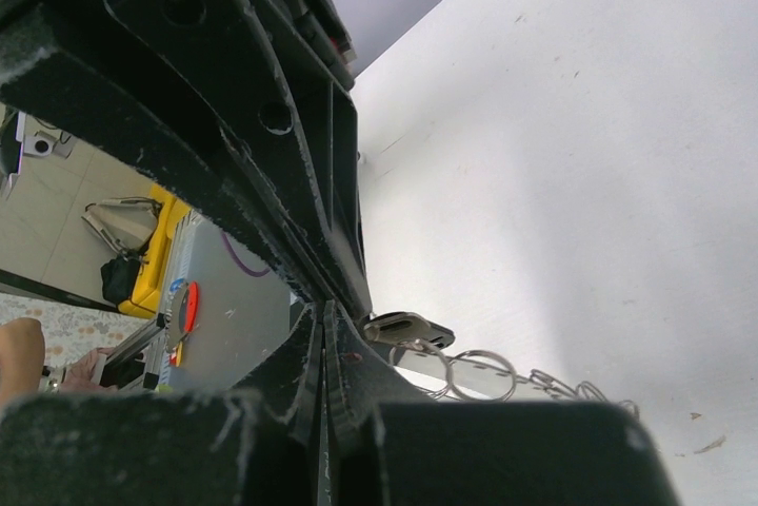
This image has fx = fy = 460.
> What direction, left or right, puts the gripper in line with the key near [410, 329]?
Right.
